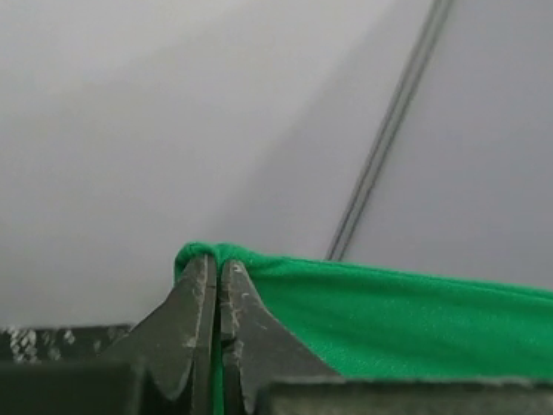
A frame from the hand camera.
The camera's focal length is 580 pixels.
Q1. How much deeper does the point at (326, 194) sit in the image than the point at (22, 276)? No need to be exact. Write numbers in words.
A1. Thirty-one centimetres

Q2. How much deeper does the point at (292, 76) sit in the image than the point at (86, 166)? No need to be exact. Write numbers in words.
A2. Fourteen centimetres

Q3. Does the point at (392, 79) lie beyond 200 centimetres of the camera? (Y/N)
A3. N

Q4. Please give distance of the point at (292, 76) from the point at (258, 91). No need to be exact. Write numbers in words.
A4. Seven centimetres

Q5. From the camera, how far is the point at (258, 91)? No need to be exact. Write numbers in words.
A5. One hundred one centimetres

